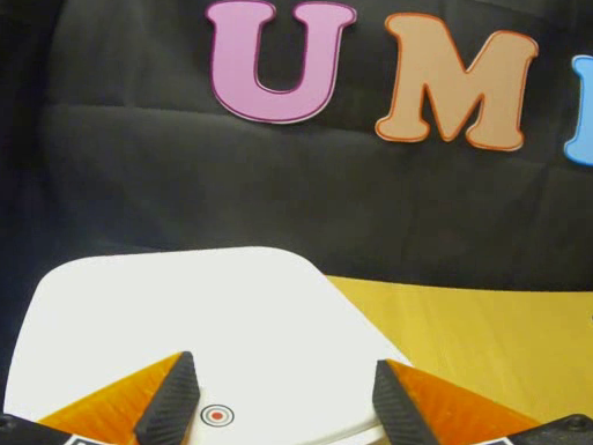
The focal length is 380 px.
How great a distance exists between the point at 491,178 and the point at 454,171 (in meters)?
0.093

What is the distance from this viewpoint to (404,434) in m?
0.101

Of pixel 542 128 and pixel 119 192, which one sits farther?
pixel 119 192

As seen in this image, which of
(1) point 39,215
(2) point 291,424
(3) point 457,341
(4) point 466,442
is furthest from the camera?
(1) point 39,215

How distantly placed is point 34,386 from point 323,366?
149mm

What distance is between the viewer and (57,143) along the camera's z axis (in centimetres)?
77.5

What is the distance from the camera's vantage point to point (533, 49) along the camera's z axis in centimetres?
58.1

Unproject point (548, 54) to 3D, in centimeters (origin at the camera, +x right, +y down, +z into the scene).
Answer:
(55.9, -40.0, 58.0)

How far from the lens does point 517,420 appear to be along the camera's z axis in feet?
0.278

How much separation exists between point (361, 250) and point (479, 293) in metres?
0.303

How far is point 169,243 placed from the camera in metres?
0.896

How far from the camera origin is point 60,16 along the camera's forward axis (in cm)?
61.8

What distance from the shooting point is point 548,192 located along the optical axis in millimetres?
715

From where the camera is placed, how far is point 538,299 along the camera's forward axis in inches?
27.71

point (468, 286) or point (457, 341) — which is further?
point (468, 286)

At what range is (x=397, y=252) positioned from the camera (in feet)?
2.797

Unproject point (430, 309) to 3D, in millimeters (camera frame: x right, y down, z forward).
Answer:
(267, 201, 682)

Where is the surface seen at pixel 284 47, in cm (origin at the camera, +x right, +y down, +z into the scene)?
(-2.3, -41.7, 69.1)

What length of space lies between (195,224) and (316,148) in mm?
358

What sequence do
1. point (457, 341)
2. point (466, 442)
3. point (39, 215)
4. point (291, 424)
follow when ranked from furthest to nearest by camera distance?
point (39, 215) > point (457, 341) > point (291, 424) > point (466, 442)

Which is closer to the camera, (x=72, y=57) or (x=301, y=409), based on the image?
(x=301, y=409)

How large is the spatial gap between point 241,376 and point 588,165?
35.74 inches

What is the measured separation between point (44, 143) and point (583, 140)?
1310mm
